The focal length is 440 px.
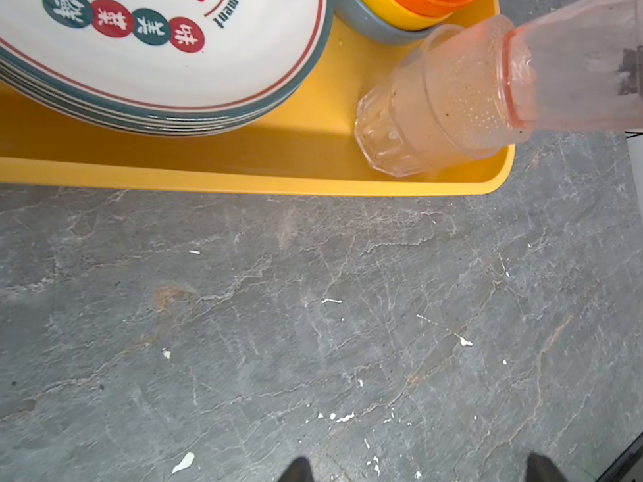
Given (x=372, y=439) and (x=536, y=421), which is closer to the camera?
(x=372, y=439)

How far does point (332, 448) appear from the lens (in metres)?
0.300

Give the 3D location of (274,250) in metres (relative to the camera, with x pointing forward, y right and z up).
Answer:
(0.297, -0.027, -0.006)

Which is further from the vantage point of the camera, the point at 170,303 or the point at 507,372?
the point at 507,372

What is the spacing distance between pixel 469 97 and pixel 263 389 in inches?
7.99

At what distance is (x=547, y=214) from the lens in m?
0.448

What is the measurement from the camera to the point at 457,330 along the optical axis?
36.3cm

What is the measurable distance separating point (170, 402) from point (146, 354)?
0.027m

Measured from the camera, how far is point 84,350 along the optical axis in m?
0.248

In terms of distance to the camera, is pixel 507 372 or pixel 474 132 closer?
pixel 474 132

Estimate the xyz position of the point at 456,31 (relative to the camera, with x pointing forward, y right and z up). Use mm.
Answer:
(260, 84, 122)

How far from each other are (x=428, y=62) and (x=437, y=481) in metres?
0.287

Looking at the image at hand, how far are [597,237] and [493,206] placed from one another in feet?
0.665

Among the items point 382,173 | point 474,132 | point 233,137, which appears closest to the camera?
point 474,132

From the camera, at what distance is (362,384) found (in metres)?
0.316

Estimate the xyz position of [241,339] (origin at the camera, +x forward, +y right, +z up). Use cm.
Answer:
(28.2, -4.4, -5.4)

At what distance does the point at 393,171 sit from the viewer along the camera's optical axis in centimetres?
32.4

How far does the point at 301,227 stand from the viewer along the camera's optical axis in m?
0.308

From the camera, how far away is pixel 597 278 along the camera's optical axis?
484mm

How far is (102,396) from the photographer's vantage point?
249mm

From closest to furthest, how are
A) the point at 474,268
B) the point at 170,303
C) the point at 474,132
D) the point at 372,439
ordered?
the point at 474,132, the point at 170,303, the point at 372,439, the point at 474,268

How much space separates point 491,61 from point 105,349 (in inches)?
9.60

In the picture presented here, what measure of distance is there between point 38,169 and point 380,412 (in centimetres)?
24.1
